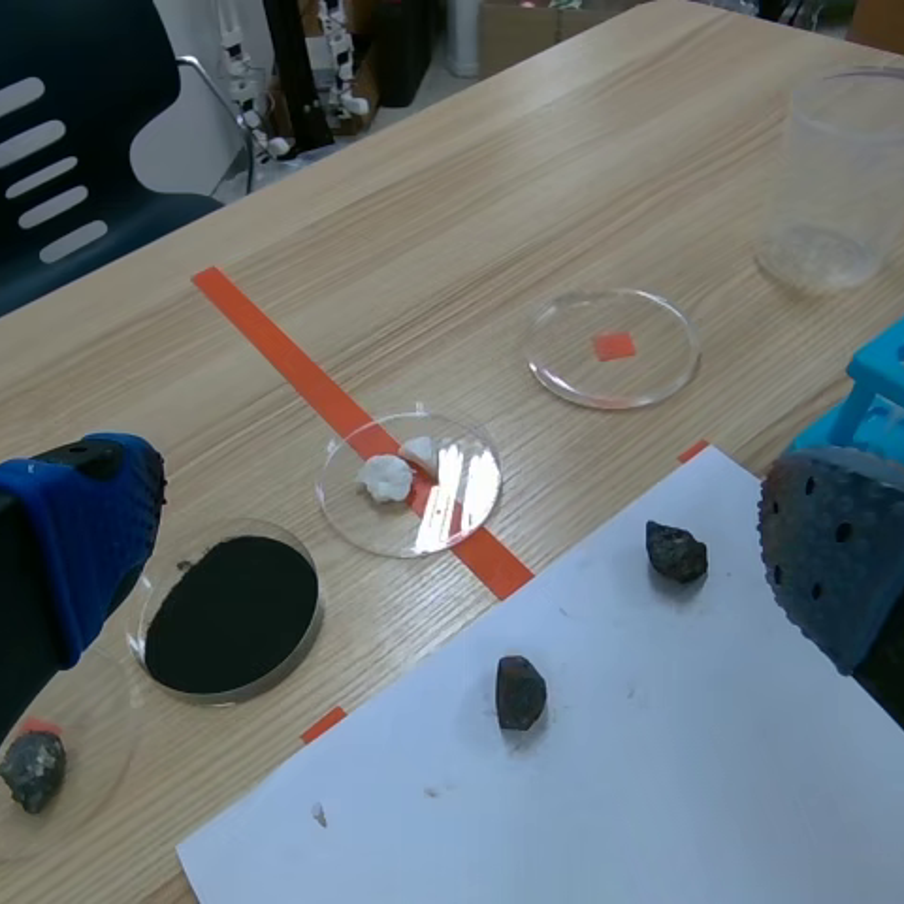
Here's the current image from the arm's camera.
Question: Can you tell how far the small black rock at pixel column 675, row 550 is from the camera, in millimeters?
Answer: 298 mm

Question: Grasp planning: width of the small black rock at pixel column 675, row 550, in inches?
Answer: 0.9 in

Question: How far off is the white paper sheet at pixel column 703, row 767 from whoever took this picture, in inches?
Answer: 10.4 in

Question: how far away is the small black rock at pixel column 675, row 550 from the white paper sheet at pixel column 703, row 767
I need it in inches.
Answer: 3.2 in

